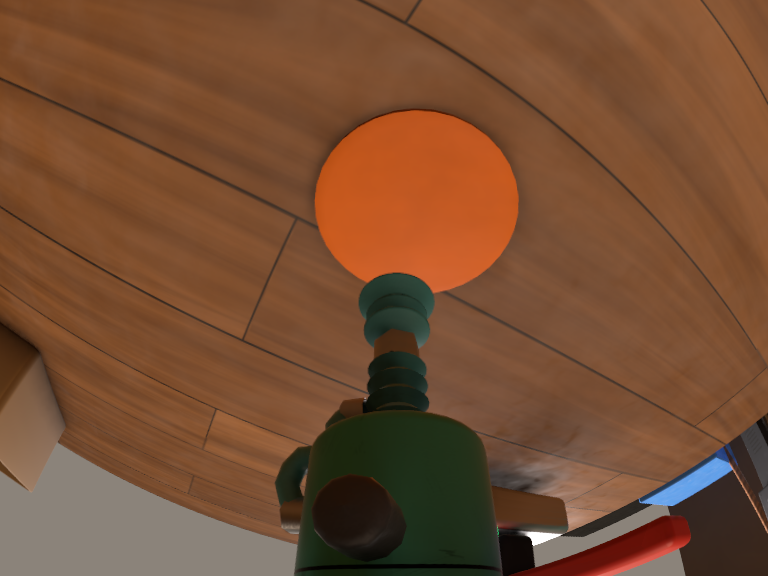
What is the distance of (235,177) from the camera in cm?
19.7

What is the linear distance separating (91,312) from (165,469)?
34.2 centimetres

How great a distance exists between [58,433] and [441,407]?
1.960ft

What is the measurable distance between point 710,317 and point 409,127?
28.9 cm

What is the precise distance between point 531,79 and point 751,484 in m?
2.905

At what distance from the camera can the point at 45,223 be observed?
0.219 m

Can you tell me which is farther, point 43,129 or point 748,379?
point 748,379

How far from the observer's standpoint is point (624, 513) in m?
2.988

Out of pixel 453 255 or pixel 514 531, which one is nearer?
pixel 453 255

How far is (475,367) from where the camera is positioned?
280mm

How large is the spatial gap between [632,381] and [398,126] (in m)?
0.295

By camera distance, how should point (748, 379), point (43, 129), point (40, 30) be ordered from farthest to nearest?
point (748, 379), point (43, 129), point (40, 30)

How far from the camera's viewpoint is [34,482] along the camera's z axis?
0.349m

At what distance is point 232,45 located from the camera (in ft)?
0.498

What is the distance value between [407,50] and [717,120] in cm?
18.6

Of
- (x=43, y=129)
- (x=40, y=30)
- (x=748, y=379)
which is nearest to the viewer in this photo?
(x=40, y=30)

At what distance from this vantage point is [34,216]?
215 mm

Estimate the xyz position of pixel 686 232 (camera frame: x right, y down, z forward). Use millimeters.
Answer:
(201, -37, 195)

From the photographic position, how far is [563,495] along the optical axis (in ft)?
1.468

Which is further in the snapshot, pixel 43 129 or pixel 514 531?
pixel 514 531

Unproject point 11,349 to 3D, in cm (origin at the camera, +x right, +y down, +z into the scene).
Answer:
(-44.7, 7.4, 29.7)

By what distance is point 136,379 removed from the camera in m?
0.330

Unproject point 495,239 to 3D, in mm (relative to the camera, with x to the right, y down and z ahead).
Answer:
(62, -27, 203)
